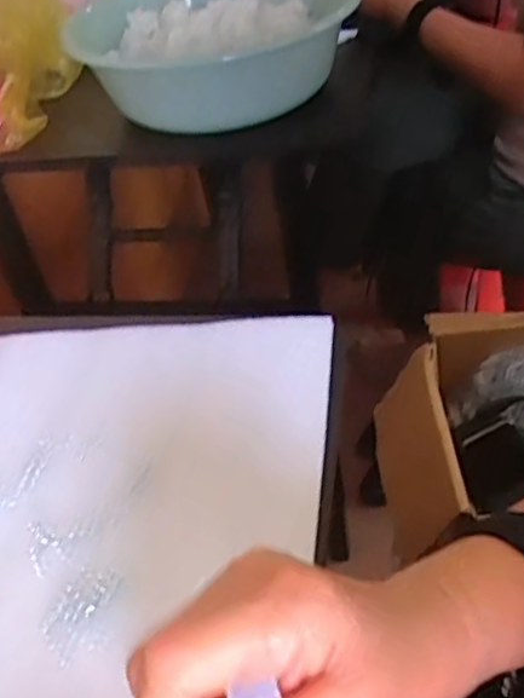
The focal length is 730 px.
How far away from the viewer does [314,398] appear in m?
0.421

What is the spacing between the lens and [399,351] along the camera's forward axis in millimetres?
1446

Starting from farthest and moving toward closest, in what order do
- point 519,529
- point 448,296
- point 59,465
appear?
point 448,296 > point 59,465 > point 519,529

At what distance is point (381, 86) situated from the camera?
0.922 metres

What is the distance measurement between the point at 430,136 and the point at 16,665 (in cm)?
85.2

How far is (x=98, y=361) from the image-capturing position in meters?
0.459

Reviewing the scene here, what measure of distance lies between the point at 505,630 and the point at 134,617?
0.527 feet

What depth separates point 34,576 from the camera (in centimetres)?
36.2

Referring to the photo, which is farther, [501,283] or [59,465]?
[501,283]

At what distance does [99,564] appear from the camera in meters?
0.359

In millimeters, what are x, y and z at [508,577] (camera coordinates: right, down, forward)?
(101, 93, 301)

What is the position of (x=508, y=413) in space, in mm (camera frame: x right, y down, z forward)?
(225, 58, 665)

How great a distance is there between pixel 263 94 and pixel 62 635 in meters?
0.535

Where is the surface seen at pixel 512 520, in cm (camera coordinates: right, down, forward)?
(11.2, 7.6, 32.7)

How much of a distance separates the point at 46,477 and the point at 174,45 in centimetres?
44.4

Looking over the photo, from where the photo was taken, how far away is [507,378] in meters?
0.684

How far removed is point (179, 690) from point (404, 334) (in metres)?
1.206

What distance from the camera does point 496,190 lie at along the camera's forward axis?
3.010ft

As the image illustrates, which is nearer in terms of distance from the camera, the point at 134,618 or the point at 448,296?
the point at 134,618

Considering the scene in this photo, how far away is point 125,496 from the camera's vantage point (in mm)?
385

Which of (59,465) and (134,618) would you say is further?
(59,465)

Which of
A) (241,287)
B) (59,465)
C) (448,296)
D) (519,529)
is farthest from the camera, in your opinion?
(448,296)
